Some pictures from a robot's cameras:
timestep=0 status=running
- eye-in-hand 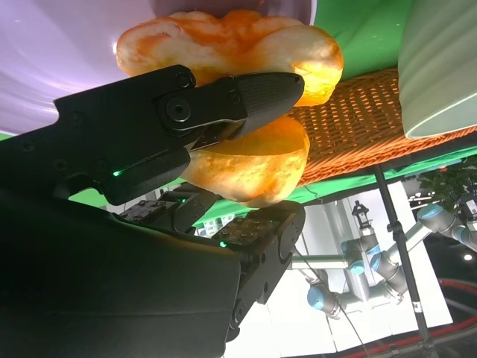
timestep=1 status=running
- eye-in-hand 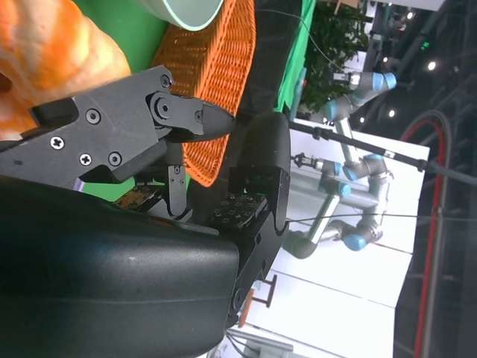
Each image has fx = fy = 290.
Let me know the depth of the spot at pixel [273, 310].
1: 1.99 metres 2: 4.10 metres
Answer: 1
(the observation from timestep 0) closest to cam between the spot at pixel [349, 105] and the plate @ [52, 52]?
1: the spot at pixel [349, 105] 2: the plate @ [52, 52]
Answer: 2
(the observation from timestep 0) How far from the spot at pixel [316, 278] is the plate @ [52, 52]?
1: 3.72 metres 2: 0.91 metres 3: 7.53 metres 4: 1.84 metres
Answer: 4
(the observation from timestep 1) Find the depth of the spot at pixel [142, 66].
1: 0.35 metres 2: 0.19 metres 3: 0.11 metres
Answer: 1
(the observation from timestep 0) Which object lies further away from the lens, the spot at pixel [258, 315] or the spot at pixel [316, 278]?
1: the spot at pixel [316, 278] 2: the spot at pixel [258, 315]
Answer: 2
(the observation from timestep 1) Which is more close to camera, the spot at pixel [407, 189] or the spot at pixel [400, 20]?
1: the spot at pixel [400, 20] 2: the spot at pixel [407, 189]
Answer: 2
